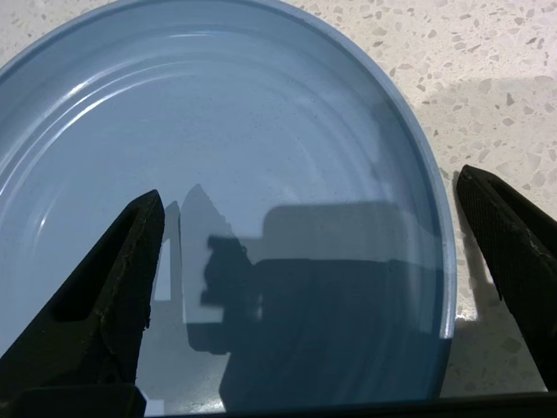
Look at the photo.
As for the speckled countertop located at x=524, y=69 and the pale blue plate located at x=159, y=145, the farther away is the pale blue plate.
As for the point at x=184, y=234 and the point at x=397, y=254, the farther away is the point at x=184, y=234.
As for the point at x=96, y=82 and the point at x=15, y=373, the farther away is the point at x=96, y=82.
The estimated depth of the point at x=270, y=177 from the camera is 0.146 m.
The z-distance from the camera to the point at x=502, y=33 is 0.138 m.
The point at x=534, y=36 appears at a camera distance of 0.134 m.
